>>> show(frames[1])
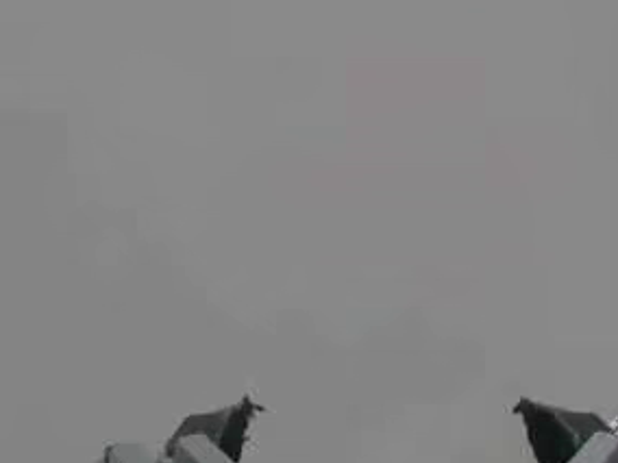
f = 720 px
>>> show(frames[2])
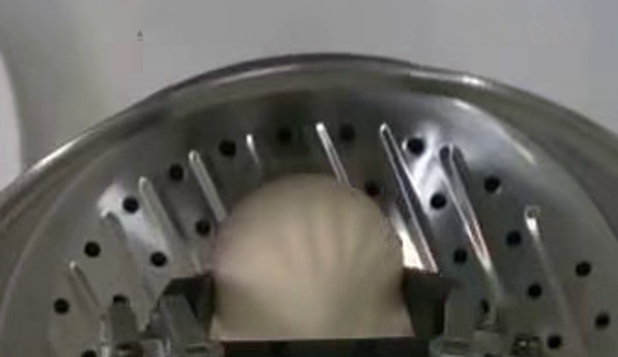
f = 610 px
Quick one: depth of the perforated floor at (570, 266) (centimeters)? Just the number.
25.6
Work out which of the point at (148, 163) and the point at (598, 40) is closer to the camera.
point at (148, 163)
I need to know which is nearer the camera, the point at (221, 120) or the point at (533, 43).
point at (221, 120)
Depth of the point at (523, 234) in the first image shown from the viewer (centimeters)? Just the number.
56.8
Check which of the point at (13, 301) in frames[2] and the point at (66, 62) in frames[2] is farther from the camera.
point at (66, 62) in frames[2]
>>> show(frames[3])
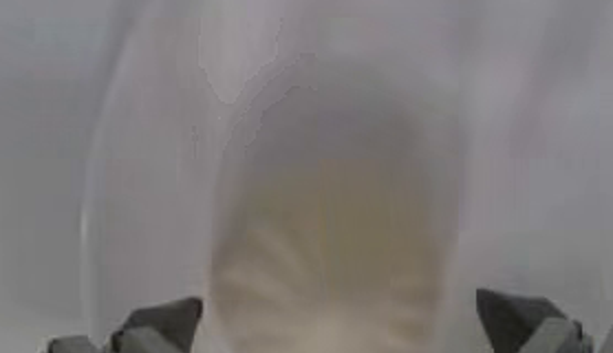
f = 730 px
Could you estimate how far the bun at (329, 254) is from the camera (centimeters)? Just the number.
27.6
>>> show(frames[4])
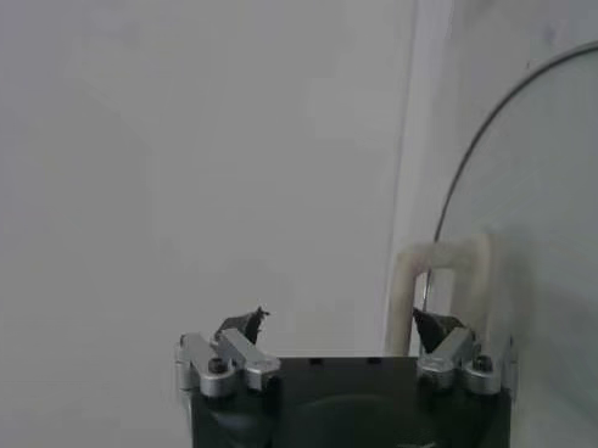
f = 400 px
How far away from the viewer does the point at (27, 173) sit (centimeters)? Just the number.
48.8
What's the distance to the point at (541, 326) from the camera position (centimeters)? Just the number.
17.9
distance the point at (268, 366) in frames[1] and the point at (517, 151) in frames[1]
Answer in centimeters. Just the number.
26.1
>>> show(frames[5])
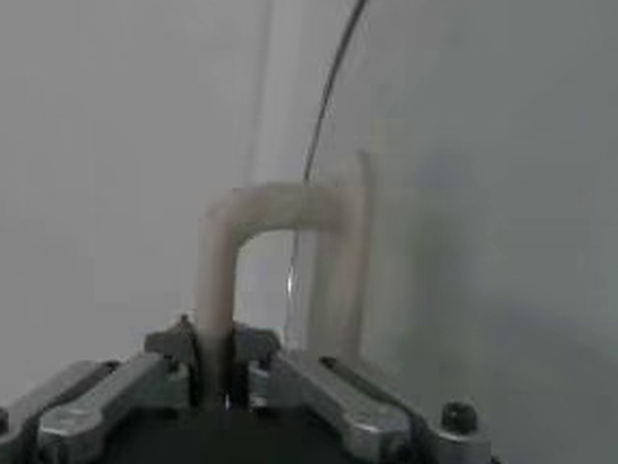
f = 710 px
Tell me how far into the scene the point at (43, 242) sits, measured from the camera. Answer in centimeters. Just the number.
48.3
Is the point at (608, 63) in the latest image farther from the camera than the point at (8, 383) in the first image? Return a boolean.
false
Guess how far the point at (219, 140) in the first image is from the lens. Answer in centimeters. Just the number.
55.2
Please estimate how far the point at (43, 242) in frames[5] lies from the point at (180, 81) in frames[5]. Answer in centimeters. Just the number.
15.1
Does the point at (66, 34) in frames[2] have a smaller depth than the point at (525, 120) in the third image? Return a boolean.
false
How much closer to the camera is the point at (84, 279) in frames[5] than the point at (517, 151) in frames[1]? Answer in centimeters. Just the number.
7.5
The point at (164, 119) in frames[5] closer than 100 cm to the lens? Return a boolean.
true
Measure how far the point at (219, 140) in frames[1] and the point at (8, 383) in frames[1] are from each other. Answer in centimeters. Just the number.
23.8
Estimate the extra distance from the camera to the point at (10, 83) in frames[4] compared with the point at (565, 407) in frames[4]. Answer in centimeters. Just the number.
32.1
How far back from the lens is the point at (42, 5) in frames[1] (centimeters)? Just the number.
54.5
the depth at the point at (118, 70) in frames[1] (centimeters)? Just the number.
54.8
